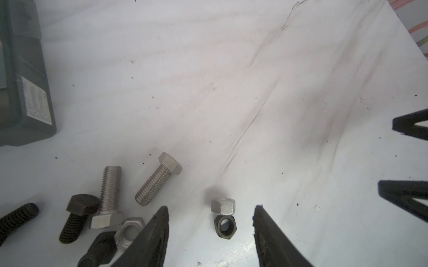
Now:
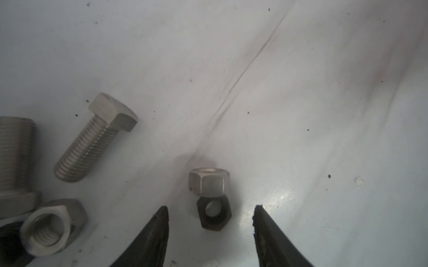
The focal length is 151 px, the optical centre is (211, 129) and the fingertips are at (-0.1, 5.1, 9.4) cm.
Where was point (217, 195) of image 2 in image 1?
[228, 214]
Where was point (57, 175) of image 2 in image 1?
[137, 201]
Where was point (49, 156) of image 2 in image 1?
[127, 189]
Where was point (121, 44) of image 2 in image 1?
[170, 120]
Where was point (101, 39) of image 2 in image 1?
[159, 117]
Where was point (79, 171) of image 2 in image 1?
[148, 199]
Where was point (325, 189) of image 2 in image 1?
[295, 213]
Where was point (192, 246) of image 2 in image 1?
[210, 251]
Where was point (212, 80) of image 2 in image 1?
[223, 141]
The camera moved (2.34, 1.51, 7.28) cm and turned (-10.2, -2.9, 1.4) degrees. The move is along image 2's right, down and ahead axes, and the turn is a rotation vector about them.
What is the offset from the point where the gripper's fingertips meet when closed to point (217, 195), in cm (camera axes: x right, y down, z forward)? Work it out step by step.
Match in image 1: (228, 214)
Lens distortion: small
Without the rotation = (228, 214) rotated by (10.2, 2.9, -1.4) degrees = (236, 181)
Shift in x = 236 - 217 = 19 px
Pixels from centre = 236 - 211 = 25 px
Depth = (focal length * move right - pixels from centre * move ahead) / shift = (151 * 2.34 - 25 * 7.28) / 19 = (353.34 - 182) / 19 = 171.34 / 19 = 9.0 cm
Right of the camera: about 0.4 cm
Down from the camera: about 3.7 cm
From the fingertips = (right, down, depth) - fingertips = (0.4, 3.7, 9.0) - (-0.1, 5.1, 9.4) = (0.5, -1.4, -0.4) cm
Would closing now pinch that exact spot? maybe
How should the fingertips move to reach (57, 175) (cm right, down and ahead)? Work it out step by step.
Match in image 1: (137, 201)
Lens distortion: small
Without the rotation = (137, 201) rotated by (10.2, 2.9, -1.4) degrees = (152, 171)
Shift in x = 152 - 57 = 95 px
Pixels from centre = 152 - 211 = -59 px
Depth = (focal length * move right - pixels from centre * move ahead) / shift = (151 * 2.34 - (-59) * 7.28) / 95 = (353.34 - (-429.52)) / 95 = 782.86 / 95 = 8.2 cm
Right of the camera: about -8.5 cm
Down from the camera: about 2.3 cm
From the fingertips = (right, down, depth) - fingertips = (-8.5, 2.3, 8.2) - (-0.1, 5.1, 9.4) = (-8.4, -2.8, -1.2) cm
Would closing now pinch that exact spot? no
